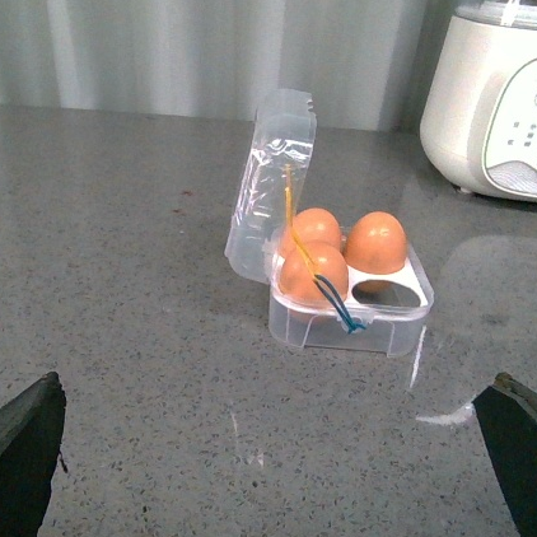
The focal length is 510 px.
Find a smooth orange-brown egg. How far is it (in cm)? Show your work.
Location: (377, 239)
Edge pixels: (376, 211), (376, 274)
Span in the image = 274 − 211 = 63 px
Real span ≈ 4.3 cm
Distance = focal length × real span / span in the image = 510 × 4.3 / 63 = 34.8 cm
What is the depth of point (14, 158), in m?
0.574
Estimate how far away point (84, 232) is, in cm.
43.3
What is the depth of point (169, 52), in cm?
72.0
